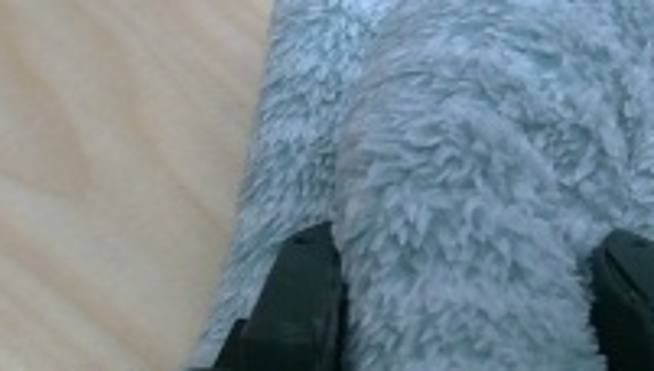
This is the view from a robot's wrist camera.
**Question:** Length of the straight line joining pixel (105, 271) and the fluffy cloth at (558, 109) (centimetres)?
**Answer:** Roughly 8.4 centimetres.

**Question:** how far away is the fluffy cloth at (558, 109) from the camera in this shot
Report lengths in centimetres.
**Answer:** Roughly 7.5 centimetres.

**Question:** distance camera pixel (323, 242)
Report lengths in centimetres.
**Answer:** Roughly 8.3 centimetres.

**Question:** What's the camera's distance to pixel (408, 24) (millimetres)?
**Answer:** Roughly 90 millimetres.

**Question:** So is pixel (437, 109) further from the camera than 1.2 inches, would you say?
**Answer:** Yes.

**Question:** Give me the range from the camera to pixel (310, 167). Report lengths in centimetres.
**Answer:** Roughly 9.7 centimetres.

